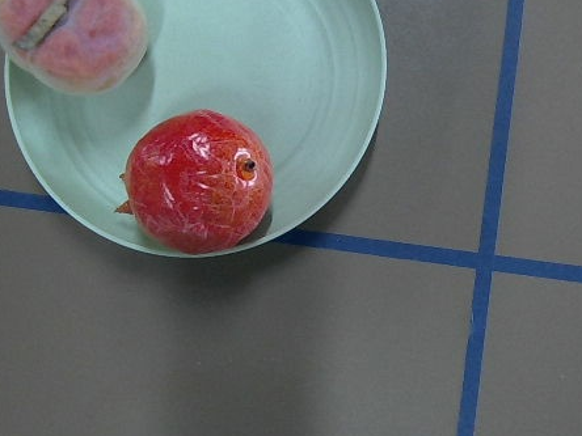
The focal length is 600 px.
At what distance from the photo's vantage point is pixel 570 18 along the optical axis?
378 mm

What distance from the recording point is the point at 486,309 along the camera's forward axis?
374mm

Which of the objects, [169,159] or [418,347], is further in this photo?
[418,347]

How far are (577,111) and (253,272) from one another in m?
0.231

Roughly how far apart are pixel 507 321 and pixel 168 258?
0.715 feet

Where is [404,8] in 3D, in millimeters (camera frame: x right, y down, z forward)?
(74, -137, 387)

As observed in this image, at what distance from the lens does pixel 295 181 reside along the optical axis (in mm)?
377

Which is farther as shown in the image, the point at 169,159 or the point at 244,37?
the point at 244,37

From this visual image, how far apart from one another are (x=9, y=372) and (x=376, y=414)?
0.233m

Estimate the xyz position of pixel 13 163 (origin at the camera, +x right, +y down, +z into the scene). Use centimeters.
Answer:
(-18.0, -3.6, 40.3)

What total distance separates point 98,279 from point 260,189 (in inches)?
5.30

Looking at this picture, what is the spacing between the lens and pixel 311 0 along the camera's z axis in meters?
0.384

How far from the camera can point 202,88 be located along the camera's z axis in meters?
0.391

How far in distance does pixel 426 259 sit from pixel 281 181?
104 millimetres

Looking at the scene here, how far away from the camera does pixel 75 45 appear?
331mm

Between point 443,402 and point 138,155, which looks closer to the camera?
point 138,155

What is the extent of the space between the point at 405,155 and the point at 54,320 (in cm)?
24.7

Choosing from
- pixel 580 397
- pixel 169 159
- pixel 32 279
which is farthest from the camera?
pixel 32 279

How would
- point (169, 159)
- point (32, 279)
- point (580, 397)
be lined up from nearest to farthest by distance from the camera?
point (169, 159), point (580, 397), point (32, 279)

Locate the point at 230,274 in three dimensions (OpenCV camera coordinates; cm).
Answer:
(-3.8, 3.6, 38.8)

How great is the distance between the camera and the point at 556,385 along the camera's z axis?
36.8cm

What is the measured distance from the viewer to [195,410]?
38.6 centimetres

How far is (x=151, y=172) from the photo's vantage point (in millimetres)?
318
